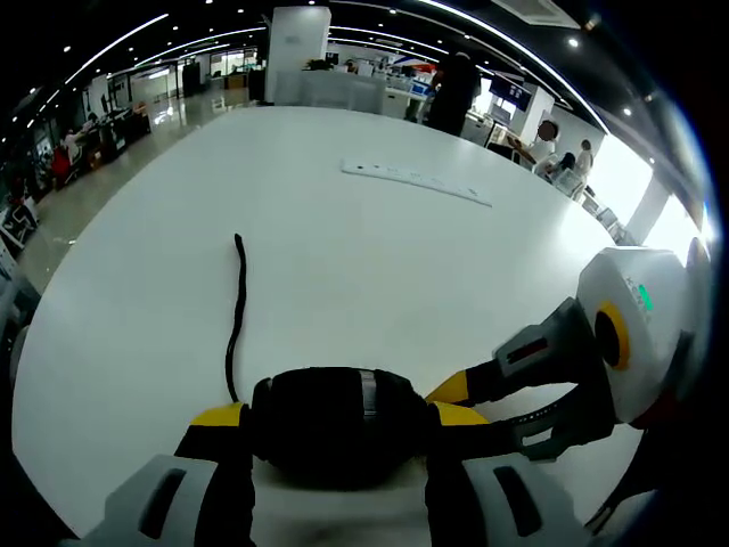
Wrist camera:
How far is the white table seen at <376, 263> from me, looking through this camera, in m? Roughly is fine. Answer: 0.24 metres
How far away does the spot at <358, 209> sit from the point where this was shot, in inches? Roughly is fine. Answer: 11 inches
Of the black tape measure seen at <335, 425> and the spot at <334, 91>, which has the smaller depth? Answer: the black tape measure seen at <335, 425>
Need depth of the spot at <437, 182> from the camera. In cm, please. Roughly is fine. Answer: 36 centimetres
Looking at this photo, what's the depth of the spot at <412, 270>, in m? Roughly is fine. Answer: 0.24 metres
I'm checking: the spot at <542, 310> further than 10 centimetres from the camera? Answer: yep
